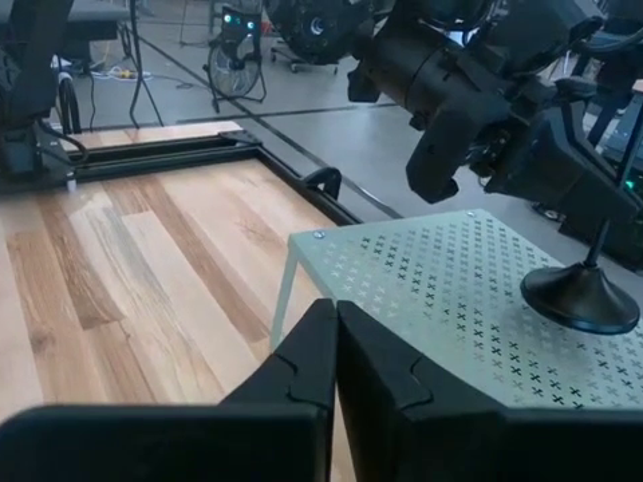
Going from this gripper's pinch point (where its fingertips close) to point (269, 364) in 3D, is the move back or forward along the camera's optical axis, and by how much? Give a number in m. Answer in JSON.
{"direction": "back", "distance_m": 0.039}

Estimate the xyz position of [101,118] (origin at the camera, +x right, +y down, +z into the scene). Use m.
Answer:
(-1.514, -0.841, 2.914)

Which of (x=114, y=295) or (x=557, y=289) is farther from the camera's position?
(x=114, y=295)

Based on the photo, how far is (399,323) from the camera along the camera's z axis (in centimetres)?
27.9

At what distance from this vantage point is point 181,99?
3.527 metres

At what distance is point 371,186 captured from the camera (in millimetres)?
2907

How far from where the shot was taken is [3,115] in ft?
1.663

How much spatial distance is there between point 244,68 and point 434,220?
382.5 centimetres

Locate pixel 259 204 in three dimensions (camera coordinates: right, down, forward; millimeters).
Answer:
(-94, -55, 654)

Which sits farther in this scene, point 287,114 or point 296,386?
point 287,114

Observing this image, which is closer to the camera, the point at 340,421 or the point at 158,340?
the point at 340,421

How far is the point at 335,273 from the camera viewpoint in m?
0.316

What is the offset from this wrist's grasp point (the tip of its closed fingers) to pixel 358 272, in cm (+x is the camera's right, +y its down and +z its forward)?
(2.2, 0.3, 21.0)

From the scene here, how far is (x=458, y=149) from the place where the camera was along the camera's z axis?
0.224m

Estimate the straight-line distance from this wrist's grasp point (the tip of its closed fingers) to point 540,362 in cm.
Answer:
21.4

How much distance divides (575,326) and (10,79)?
612 mm

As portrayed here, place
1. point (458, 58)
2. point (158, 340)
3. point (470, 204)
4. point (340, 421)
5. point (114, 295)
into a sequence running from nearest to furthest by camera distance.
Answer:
point (458, 58)
point (340, 421)
point (158, 340)
point (114, 295)
point (470, 204)

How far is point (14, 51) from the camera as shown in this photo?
1.555ft

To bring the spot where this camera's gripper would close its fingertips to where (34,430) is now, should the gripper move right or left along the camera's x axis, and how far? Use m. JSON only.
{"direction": "left", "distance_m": 0.027}

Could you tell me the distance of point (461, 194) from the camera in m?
3.015

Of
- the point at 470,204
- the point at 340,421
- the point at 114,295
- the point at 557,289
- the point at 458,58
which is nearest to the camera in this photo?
the point at 458,58

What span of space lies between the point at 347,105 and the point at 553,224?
2.214 meters

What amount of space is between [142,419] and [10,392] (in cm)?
39.5

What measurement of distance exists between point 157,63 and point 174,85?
418 millimetres

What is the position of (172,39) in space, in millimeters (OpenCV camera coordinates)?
(-1575, -2121, 4520)

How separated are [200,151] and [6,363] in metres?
0.465

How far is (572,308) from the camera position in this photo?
0.302 m
